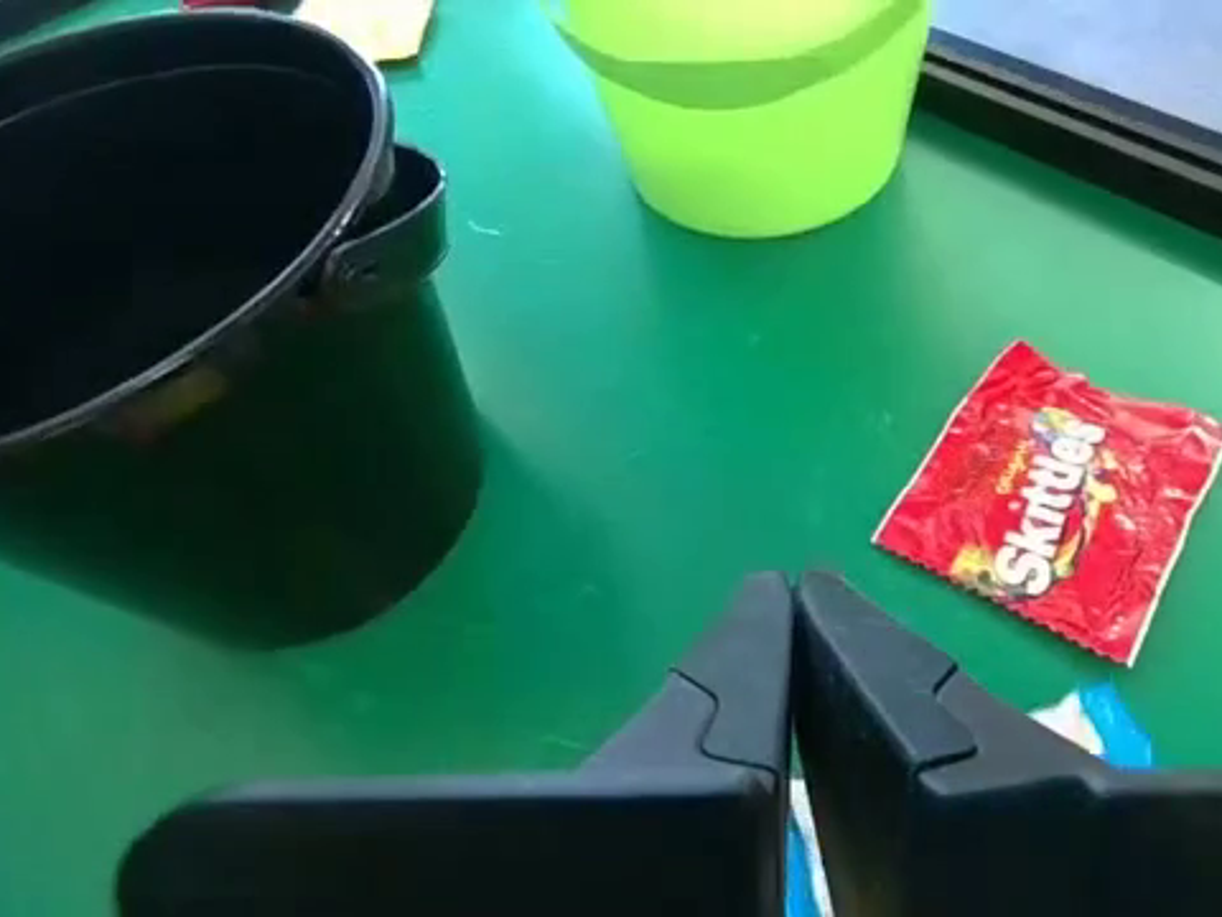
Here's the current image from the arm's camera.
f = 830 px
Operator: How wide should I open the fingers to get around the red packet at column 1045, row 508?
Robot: 2.8 in.
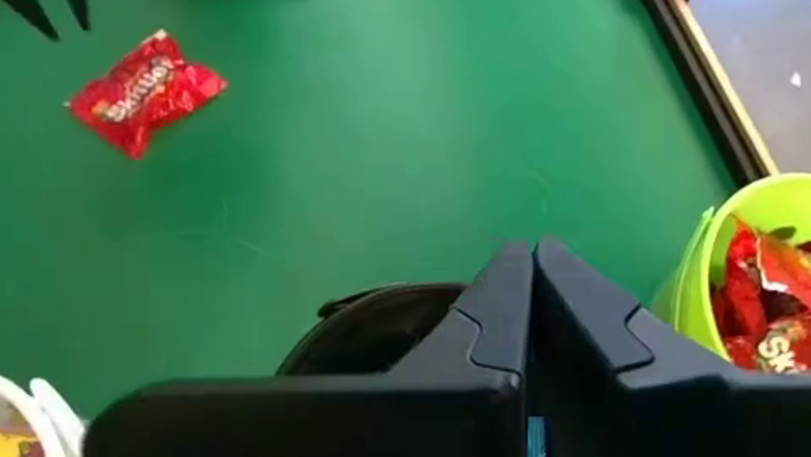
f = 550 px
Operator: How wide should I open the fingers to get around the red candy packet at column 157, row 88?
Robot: 2.9 in.
